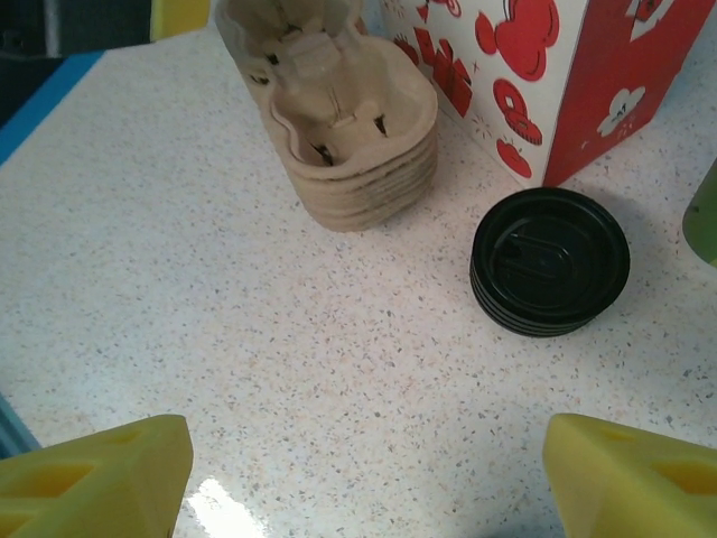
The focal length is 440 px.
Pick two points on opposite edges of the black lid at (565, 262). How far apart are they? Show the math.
Physical span ≈ 9.0 cm
Opposite edges: (471, 262), (629, 262)
Apparent span = 629 - 471 = 158 px
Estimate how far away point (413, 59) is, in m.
0.389
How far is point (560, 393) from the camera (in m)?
0.284
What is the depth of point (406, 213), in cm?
36.3
